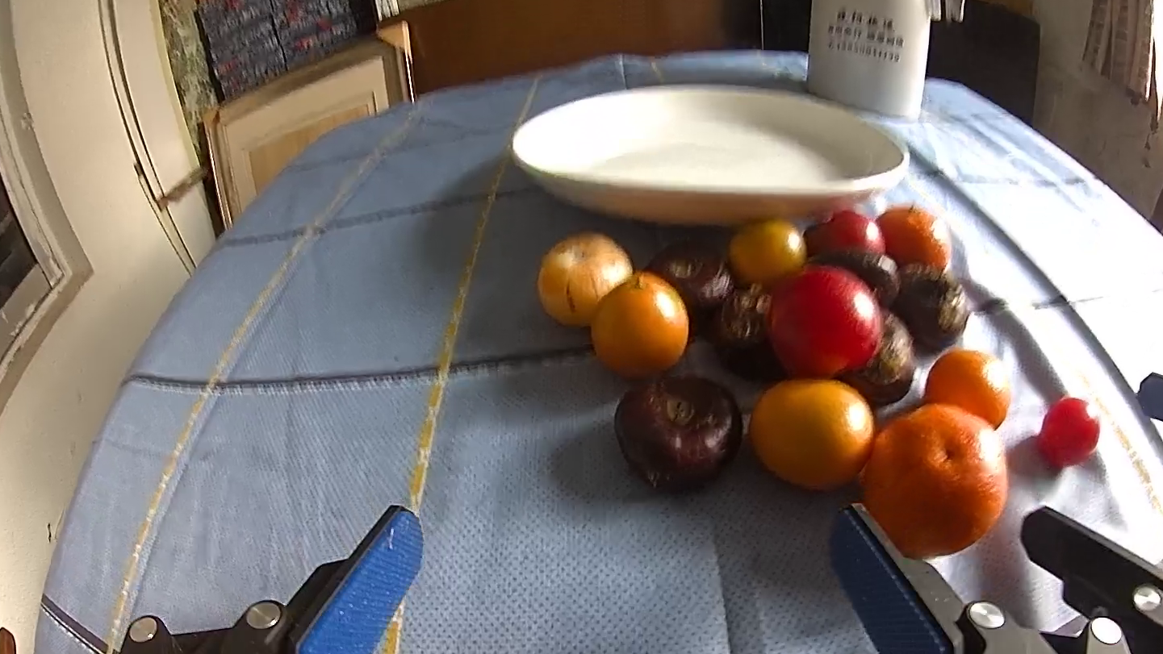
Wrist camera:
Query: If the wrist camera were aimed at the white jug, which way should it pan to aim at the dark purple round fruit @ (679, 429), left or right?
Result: left
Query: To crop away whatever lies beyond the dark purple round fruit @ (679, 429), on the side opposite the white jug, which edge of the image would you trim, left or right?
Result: left
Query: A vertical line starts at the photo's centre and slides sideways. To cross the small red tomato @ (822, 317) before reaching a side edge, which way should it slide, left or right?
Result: right
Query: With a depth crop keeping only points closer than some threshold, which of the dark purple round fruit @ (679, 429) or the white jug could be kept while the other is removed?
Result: the dark purple round fruit
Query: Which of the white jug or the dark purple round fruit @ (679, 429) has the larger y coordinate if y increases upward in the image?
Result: the white jug
